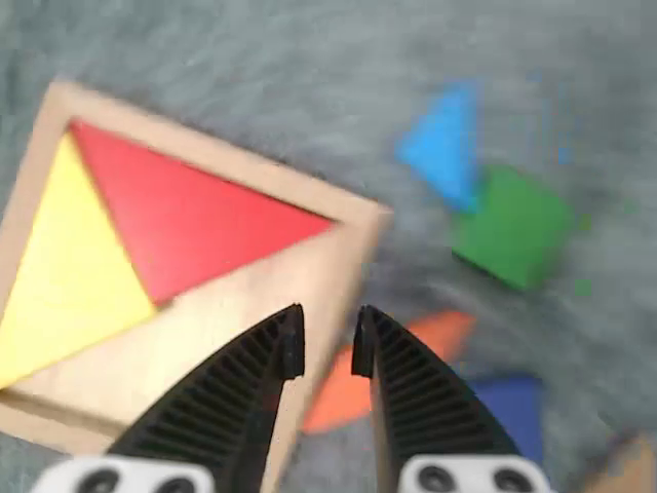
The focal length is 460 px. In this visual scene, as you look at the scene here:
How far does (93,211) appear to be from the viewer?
0.154 metres

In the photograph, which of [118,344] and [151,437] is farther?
[118,344]

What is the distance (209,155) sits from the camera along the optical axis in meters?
0.152

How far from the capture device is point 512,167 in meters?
0.165

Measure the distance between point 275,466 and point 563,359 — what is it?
11.6cm

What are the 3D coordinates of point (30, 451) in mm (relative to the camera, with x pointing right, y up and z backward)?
(-112, -74, -167)

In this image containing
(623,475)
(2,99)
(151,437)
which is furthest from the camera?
(623,475)

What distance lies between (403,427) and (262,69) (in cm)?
12.0

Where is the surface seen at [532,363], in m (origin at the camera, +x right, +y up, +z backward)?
(0.074, -0.044, -0.178)

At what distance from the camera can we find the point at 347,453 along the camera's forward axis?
0.583ft

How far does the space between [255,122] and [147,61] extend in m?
0.039

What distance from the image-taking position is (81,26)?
5.74 inches

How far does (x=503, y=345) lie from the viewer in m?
0.176

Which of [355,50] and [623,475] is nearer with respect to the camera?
[355,50]

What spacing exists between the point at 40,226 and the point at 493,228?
0.500 ft

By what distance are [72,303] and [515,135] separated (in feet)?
0.539

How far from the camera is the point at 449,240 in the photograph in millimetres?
168

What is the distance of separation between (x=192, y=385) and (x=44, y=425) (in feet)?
0.353

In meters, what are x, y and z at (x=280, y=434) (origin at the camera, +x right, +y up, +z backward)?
(-0.021, -0.068, -0.169)

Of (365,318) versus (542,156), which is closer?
(365,318)

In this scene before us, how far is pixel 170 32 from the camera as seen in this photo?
0.488 ft

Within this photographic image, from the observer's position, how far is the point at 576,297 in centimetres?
17.5

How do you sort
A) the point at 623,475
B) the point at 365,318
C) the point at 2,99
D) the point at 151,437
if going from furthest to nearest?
the point at 623,475, the point at 2,99, the point at 365,318, the point at 151,437
